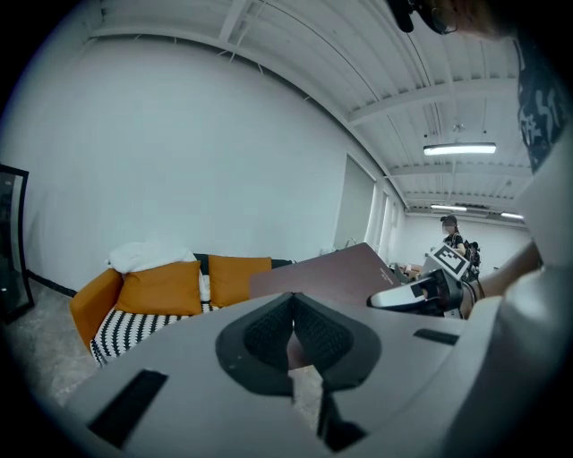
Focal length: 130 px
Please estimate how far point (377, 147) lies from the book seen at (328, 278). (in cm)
322cm.
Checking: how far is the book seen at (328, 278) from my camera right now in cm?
20cm.
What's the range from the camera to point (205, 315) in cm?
7cm.
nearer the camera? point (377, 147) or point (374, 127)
Point (374, 127).
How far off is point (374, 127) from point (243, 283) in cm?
292cm.
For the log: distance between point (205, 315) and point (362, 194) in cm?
309cm.
